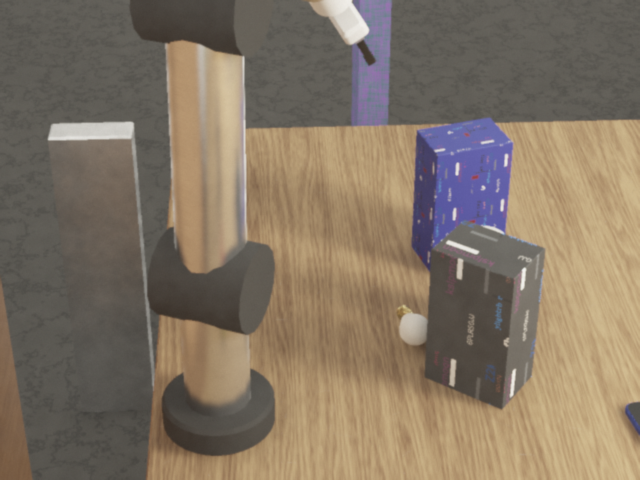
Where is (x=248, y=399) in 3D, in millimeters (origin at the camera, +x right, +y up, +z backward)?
(-75, -167, -1432)

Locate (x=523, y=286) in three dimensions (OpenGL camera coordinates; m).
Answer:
(0.210, -0.048, -1.409)

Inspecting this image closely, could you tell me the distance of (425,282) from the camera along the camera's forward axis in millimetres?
1676

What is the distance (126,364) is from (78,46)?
1806 mm

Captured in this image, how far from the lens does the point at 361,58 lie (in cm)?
268.0

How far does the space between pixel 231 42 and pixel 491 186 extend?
1.846ft

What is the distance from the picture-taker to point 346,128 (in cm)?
200.3

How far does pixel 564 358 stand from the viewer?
5.088 ft

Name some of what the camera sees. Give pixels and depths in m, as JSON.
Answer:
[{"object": "bulb", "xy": [412, 326], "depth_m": 1.549}]

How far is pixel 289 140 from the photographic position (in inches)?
77.69

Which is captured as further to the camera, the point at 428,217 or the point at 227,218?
the point at 428,217

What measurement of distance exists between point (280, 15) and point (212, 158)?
333.1 cm

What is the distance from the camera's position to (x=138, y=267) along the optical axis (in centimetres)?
264.6

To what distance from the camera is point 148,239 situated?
133.51 inches

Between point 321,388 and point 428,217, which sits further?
point 428,217

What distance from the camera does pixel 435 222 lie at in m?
1.65

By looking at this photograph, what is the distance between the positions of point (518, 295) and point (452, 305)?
0.08 metres

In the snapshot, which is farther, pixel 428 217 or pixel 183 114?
pixel 428 217
